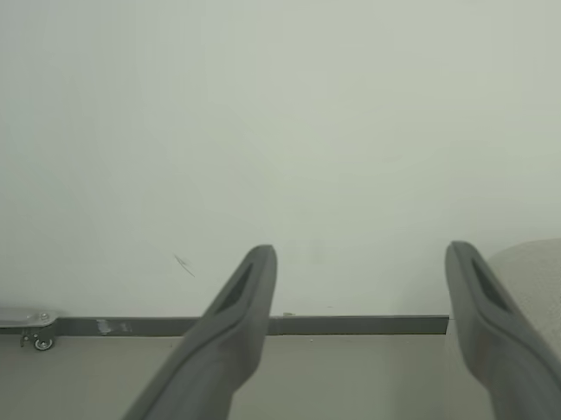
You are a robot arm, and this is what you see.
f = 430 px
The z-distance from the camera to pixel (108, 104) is 31.9 in.
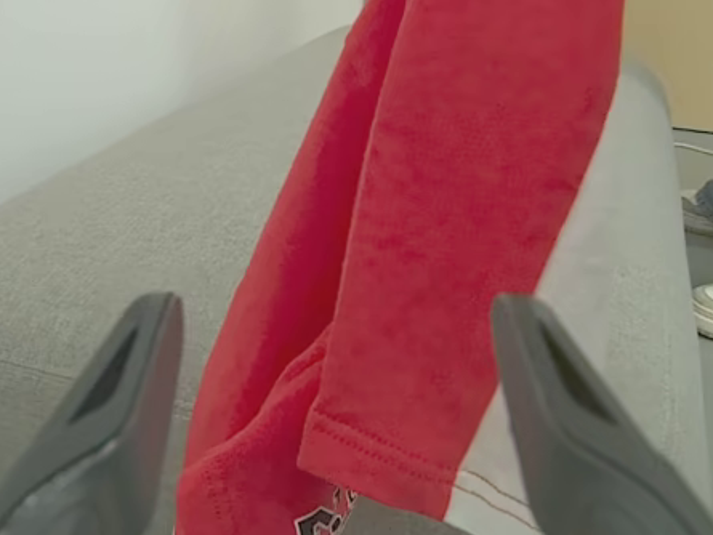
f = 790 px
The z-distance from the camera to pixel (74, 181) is 26.0 in.
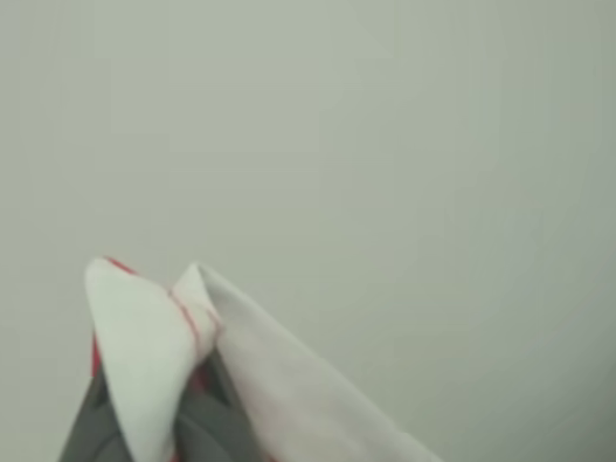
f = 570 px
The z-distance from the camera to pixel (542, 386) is 35.2 in.
